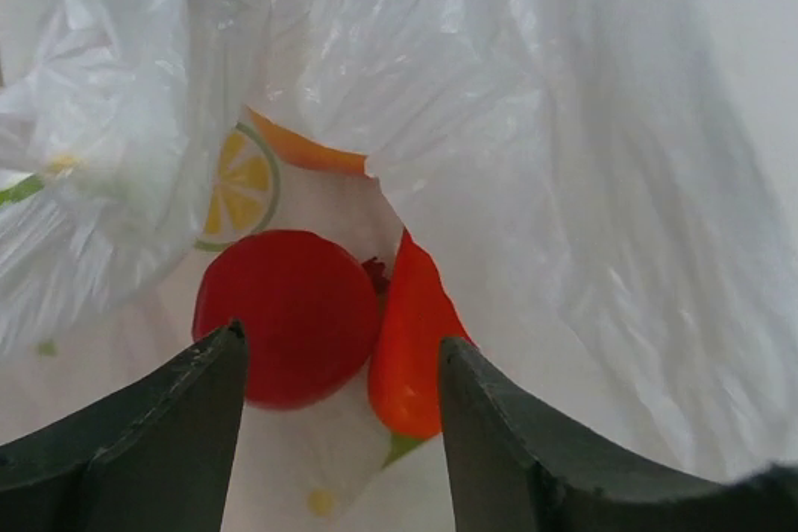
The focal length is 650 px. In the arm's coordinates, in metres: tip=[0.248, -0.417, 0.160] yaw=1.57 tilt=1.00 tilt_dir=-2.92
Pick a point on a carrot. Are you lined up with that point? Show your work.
Carrot: at (418, 321)
Going straight down, the gripper lands at: (456, 336)
Offset right in the picture ~ -0.007 m
Offset up in the picture ~ 0.007 m
Picture right, in the arm's axes = (cos(yaw), sin(yaw)) = (cos(1.57), sin(1.57)) = (0.001, 1.000)
Picture up, in the arm's axes = (-sin(yaw), cos(yaw)) = (-1.000, 0.001)
Move = offset right * picture right + offset up * picture up = -0.007 * (0.001, 1.000) + 0.007 * (-1.000, 0.001) = (-0.007, -0.007) m
New position = tip + move = (0.248, -0.417) + (-0.007, -0.007) = (0.241, -0.424) m
Distance to move = sqrt((-0.007)**2 + (-0.007)**2) = 0.010 m
Lined up (within 0.02 m)? 0.010 < 0.02, so yes
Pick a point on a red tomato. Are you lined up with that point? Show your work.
Red tomato: at (300, 355)
Going straight down, the gripper lands at: (456, 336)
Offset right in the picture ~ -0.054 m
Offset up in the picture ~ -0.007 m
Picture right, in the arm's axes = (cos(yaw), sin(yaw)) = (cos(1.57), sin(1.57)) = (0.001, 1.000)
Picture up, in the arm's axes = (-sin(yaw), cos(yaw)) = (-1.000, 0.001)
Move = offset right * picture right + offset up * picture up = -0.054 * (0.001, 1.000) + (-0.007) * (-1.000, 0.001) = (0.007, -0.054) m
New position = tip + move = (0.248, -0.417) + (0.007, -0.054) = (0.255, -0.471) m
Distance to move = sqrt(0.007**2 + (-0.054)**2) = 0.054 m
Lined up (within 0.02 m)? 0.054 >= 0.02, so no
